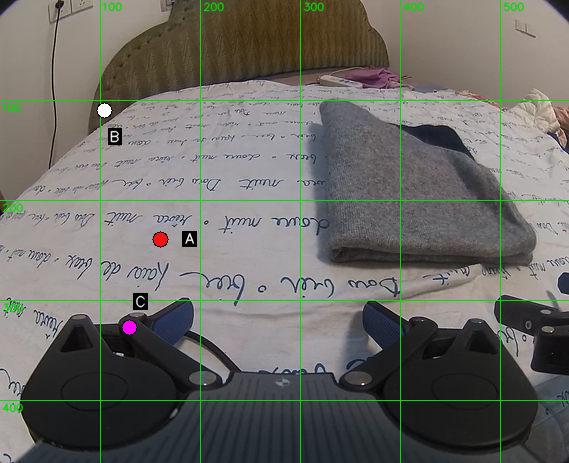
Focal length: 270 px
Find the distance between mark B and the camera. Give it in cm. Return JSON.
{"result_cm": 69.8}

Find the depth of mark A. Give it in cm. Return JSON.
{"result_cm": 21.0}

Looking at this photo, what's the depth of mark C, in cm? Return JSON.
{"result_cm": 7.7}

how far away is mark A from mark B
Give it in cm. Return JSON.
{"result_cm": 84.1}

